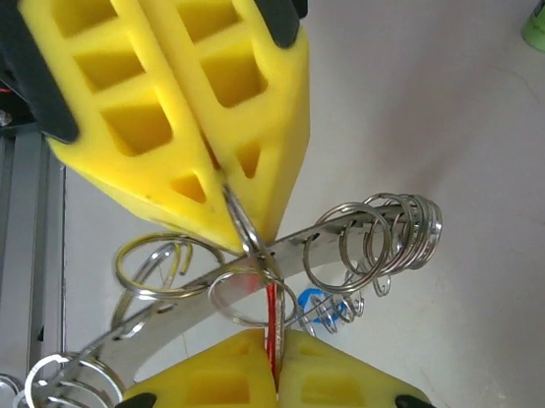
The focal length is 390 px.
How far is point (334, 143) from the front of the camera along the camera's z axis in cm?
32.2

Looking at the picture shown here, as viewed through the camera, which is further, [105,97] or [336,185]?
[336,185]

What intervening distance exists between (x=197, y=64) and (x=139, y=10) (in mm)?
14

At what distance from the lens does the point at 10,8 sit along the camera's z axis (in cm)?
6.9

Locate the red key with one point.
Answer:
(272, 323)

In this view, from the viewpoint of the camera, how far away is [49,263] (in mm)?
273

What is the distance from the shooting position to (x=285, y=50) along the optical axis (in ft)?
0.234

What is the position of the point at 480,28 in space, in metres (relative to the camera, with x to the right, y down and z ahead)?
(0.210, -0.178, 0.392)

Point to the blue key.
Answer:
(315, 305)

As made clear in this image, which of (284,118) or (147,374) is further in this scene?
(147,374)

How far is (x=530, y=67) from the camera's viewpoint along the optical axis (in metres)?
0.364

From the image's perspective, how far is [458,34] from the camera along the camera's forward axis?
15.22 inches

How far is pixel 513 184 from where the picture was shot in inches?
11.80

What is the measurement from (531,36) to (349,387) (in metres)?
0.430

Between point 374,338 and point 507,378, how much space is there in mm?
82

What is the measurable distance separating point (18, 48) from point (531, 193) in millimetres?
334

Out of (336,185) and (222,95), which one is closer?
(222,95)

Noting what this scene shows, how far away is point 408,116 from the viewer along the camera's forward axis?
1.099 feet

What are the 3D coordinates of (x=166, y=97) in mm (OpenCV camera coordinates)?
(-19, -19, 68)
